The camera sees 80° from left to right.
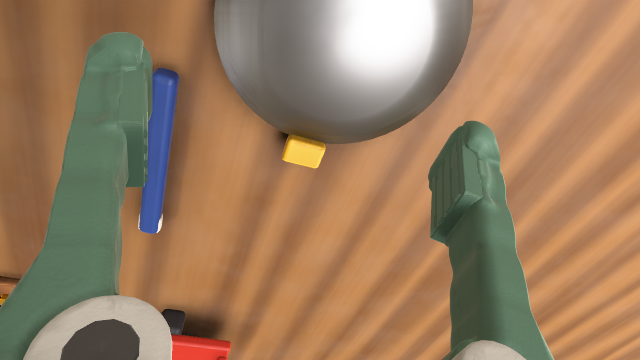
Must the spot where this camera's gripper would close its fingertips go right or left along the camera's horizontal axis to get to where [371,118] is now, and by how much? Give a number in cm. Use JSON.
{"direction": "right", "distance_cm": 3.9}

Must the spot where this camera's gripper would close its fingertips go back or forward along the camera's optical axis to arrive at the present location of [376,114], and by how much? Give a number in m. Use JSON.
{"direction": "forward", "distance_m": 0.123}

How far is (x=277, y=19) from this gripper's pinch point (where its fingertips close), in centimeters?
10.7

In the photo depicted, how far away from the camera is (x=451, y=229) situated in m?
0.116

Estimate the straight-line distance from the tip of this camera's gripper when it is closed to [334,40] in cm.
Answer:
10.8

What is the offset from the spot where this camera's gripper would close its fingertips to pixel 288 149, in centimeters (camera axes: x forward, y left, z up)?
(13.5, 1.8, -0.1)

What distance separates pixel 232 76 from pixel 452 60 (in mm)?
139

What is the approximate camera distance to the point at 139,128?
91mm

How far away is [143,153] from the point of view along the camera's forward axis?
9.6 centimetres

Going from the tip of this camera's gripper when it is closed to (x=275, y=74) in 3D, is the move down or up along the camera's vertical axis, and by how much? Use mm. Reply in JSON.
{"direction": "up", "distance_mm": 42}

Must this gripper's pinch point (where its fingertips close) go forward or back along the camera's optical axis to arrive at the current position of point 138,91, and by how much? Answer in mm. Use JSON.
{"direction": "back", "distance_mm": 35}

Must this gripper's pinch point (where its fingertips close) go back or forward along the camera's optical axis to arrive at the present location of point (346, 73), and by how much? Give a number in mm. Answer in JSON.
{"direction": "forward", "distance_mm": 103}

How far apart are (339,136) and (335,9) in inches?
3.42

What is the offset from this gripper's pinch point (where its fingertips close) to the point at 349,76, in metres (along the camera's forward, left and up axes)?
(0.105, -0.023, 0.042)

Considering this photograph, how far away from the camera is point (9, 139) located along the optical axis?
27.8 cm

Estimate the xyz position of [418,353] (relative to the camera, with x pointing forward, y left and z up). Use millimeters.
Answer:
(518, -133, -234)

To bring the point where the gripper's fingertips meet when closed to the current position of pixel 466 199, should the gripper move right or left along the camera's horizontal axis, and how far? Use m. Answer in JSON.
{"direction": "right", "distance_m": 0.046}

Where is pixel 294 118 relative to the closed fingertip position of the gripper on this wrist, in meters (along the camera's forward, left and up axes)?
(0.125, 0.013, 0.019)

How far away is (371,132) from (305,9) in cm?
9.6

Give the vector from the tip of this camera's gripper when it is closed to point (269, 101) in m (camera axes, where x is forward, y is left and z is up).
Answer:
(0.116, 0.029, 0.029)
